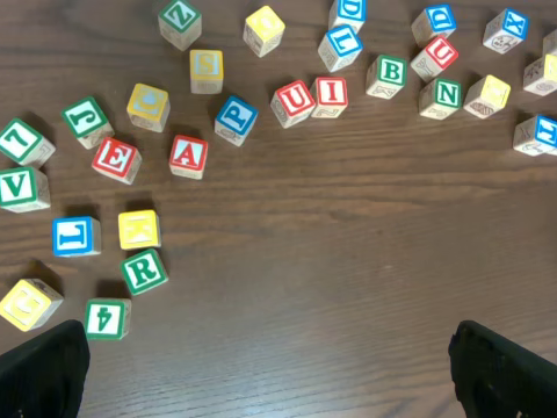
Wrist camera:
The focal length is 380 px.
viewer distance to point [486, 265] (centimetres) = 40.6
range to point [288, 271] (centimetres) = 36.3
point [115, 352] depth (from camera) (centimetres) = 32.2
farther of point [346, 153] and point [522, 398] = point [346, 153]
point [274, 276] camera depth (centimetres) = 36.0
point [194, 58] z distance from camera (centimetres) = 34.9
